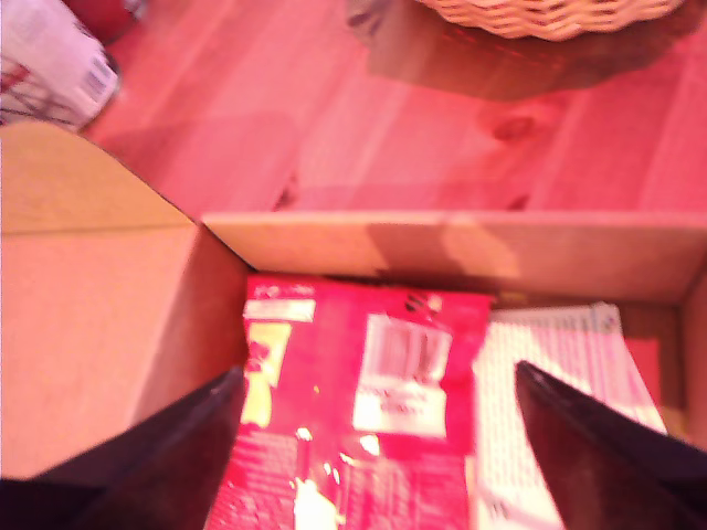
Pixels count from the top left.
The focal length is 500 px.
far object the red crinkly bag at [354, 415] vs point [242, 293]: Point [242, 293].
depth reading for point [370, 78]: 32.1cm.
sensor-to-point [250, 137] distance: 33.2cm.
lens-to-point [6, 228] distance: 25.9cm.
viewer distance to point [200, 234]: 22.2cm.
camera proximity point [592, 198] vs point [117, 130]: Point [592, 198].
